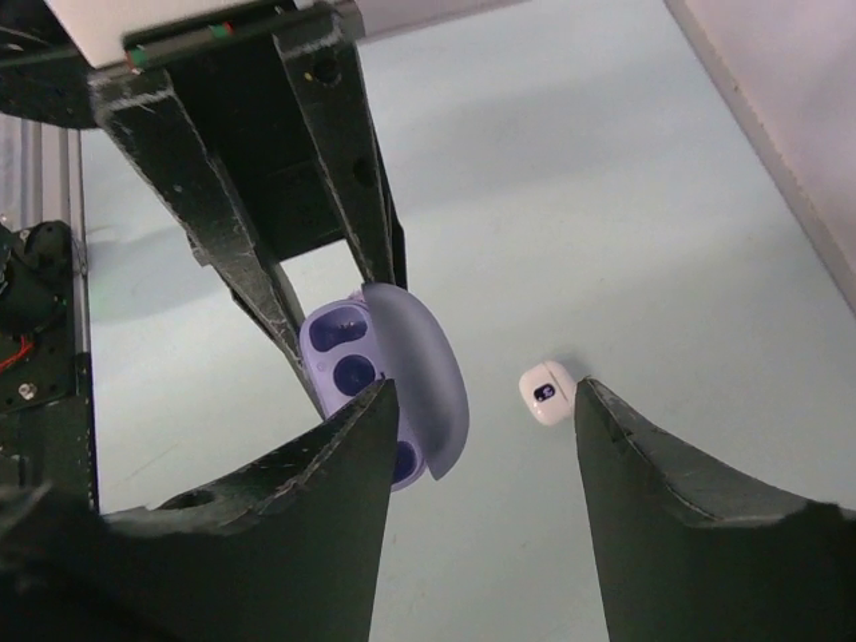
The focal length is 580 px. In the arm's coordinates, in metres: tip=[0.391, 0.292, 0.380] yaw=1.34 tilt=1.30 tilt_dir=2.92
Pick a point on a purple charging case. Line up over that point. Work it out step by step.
Purple charging case: at (372, 337)
Spot straight below the gripper: (493, 518)
Gap right in the image: about -0.037 m
Gap up in the image: about 0.024 m
Image right, in the arm's axes = (cos(yaw), sin(yaw)) = (cos(1.34), sin(1.34)) = (0.229, 0.973)
Image up, in the arm's axes = (-sin(yaw), cos(yaw)) = (-0.973, 0.229)
Move = gap right * image right + gap up * image up = -0.037 * (0.229, 0.973) + 0.024 * (-0.973, 0.229) = (-0.032, -0.031) m
Target = tip + move = (0.391, 0.292) + (-0.032, -0.031) = (0.359, 0.261) m
Distance to move = sqrt((-0.032)^2 + (-0.031)^2) = 0.045 m
Already lined up (within 0.02 m)? 0.045 >= 0.02, so no
